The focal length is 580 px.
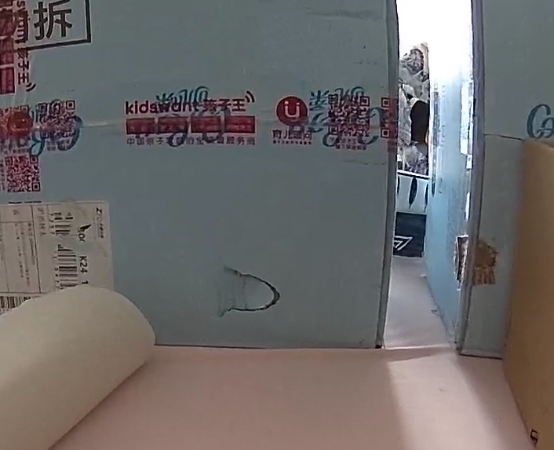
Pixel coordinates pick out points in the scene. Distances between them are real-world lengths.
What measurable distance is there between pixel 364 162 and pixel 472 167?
66 millimetres

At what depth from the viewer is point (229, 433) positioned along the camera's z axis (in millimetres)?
265

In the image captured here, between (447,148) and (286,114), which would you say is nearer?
(286,114)

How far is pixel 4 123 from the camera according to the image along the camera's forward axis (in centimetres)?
33.4

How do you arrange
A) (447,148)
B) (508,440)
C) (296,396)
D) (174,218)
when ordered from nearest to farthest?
(508,440) → (296,396) → (174,218) → (447,148)

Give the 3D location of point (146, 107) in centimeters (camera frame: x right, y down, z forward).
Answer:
(-7.2, -7.0, 33.2)

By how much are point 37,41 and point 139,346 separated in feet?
0.637

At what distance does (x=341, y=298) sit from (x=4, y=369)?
20.3cm

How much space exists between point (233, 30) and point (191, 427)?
0.216 metres

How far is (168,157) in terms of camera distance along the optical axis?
1.108 ft

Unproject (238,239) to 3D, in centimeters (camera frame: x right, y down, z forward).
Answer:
(-2.2, 0.8, 34.7)

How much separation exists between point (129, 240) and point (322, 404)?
0.151m

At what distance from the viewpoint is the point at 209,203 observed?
0.343 metres

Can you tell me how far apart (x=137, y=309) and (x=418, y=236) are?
284 millimetres

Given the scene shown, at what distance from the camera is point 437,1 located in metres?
0.385

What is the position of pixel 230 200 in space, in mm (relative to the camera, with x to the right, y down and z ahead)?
(-27, -14, 342)

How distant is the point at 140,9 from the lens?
320 millimetres

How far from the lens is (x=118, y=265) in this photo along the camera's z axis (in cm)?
35.1

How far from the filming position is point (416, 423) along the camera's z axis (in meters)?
0.281

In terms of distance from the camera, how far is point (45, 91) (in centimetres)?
33.0

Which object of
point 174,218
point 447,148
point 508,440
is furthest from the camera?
point 447,148

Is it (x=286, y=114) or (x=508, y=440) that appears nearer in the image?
(x=508, y=440)

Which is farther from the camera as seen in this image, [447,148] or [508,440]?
[447,148]
